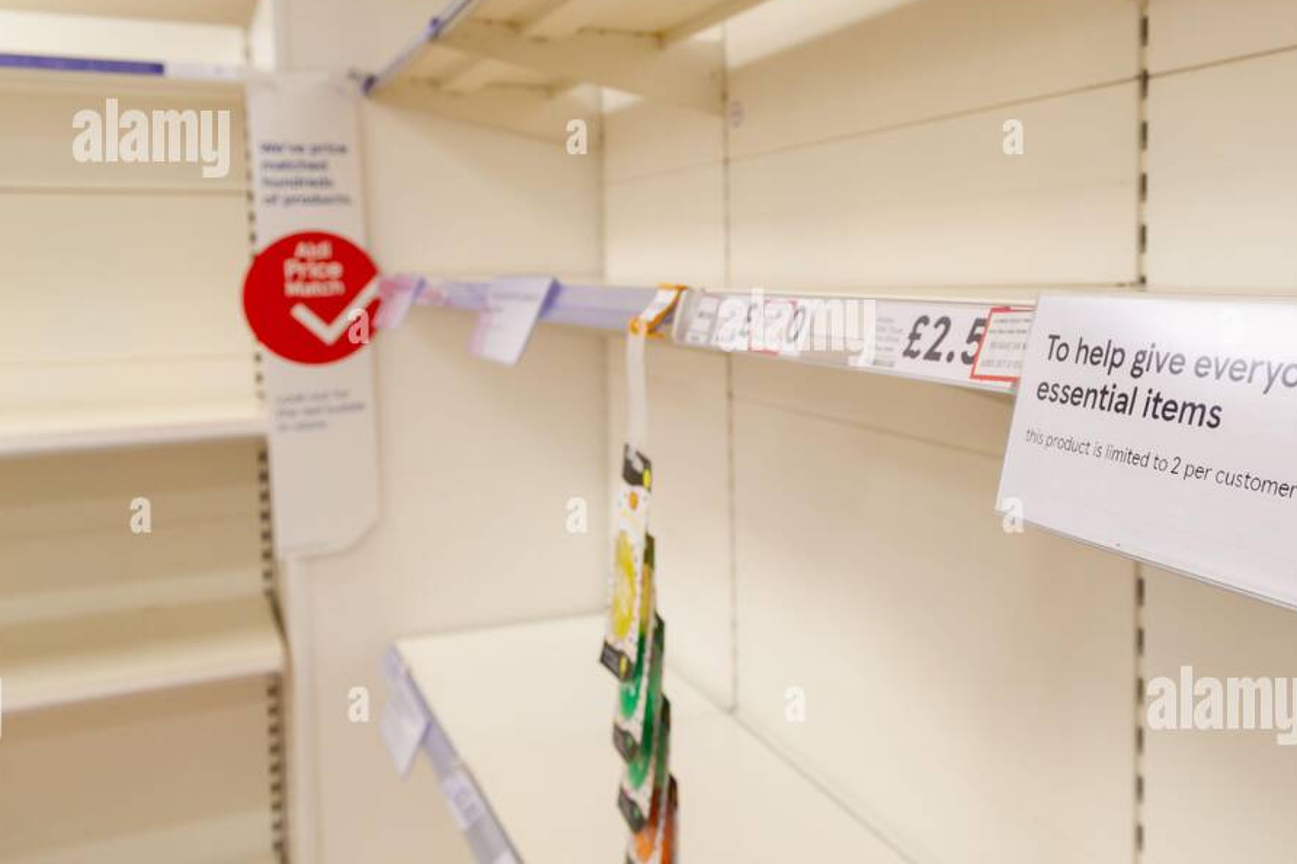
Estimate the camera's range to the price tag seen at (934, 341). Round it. 55 cm.
